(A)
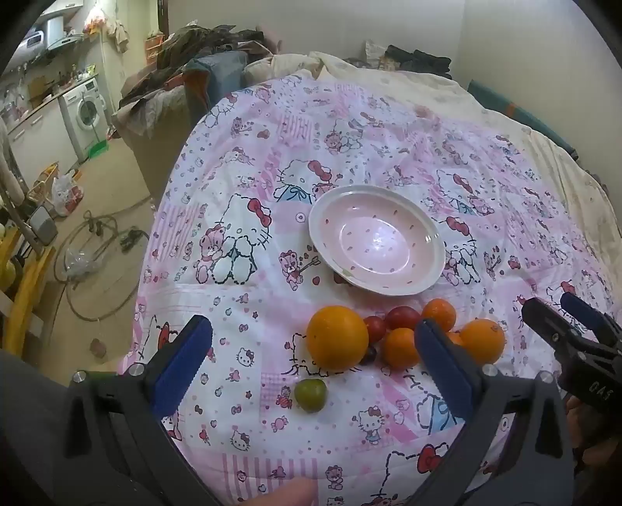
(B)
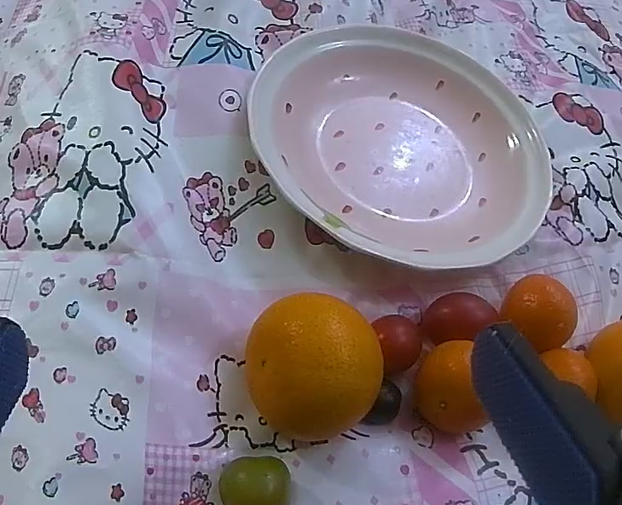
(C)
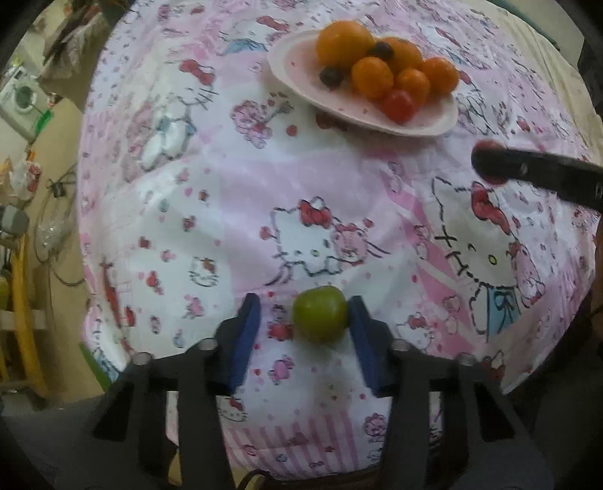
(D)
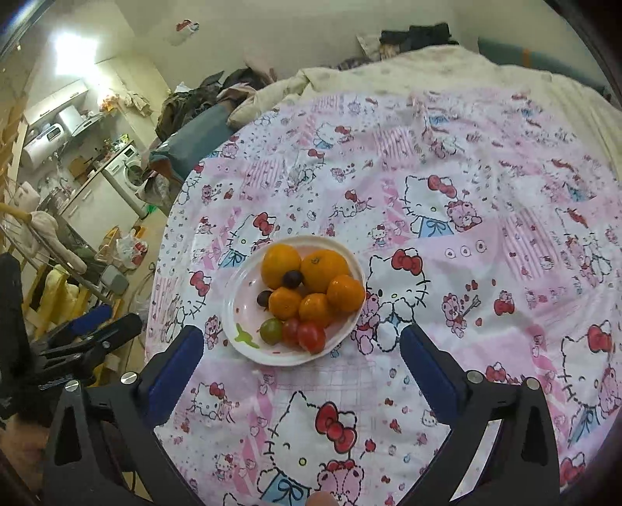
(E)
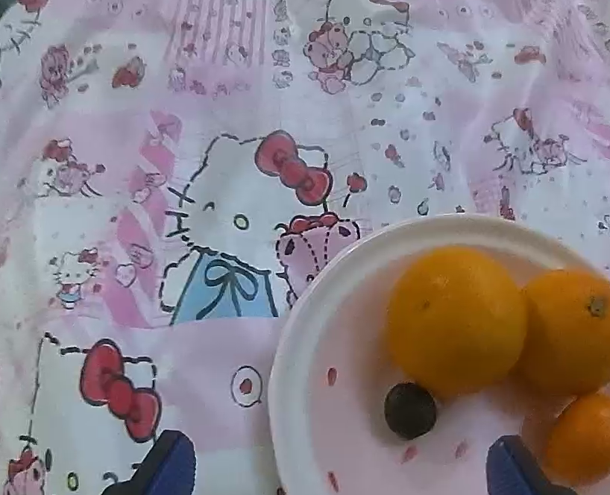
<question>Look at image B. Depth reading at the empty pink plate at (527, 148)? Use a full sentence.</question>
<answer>Seen from the camera, the empty pink plate at (527, 148) lies at a depth of 33.2 cm.</answer>
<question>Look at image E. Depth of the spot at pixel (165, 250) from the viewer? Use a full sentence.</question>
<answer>The scene depth at the spot at pixel (165, 250) is 23.7 cm.</answer>
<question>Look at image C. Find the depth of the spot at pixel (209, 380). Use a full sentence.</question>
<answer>Looking through the camera, the spot at pixel (209, 380) is about 6.1 cm away.</answer>
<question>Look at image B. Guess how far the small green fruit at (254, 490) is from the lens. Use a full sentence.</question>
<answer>The small green fruit at (254, 490) appears at a camera distance of 19.0 cm.</answer>
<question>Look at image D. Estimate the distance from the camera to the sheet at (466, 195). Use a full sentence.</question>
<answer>From where the picture was taken, the sheet at (466, 195) is about 29.5 cm away.</answer>
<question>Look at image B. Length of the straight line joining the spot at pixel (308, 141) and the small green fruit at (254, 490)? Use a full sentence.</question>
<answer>From the spot at pixel (308, 141) to the small green fruit at (254, 490) it is 21.0 cm.</answer>
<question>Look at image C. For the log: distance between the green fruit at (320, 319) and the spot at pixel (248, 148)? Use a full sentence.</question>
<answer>The actual distance between the green fruit at (320, 319) and the spot at pixel (248, 148) is close to 12.4 cm.</answer>
